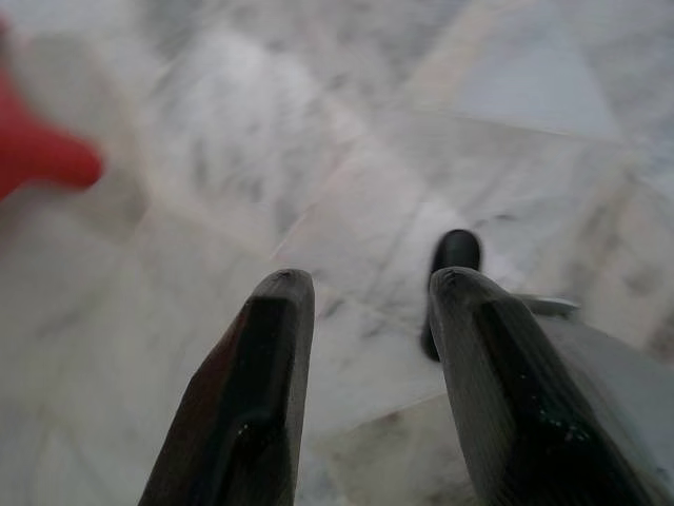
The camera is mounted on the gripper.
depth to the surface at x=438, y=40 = 0.64 m
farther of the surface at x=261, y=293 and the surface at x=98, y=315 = the surface at x=98, y=315
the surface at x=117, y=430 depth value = 0.80 m
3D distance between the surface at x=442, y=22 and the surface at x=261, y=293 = 0.68 m
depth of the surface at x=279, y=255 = 0.67 m
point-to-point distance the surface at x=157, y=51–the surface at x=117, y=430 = 0.68 m
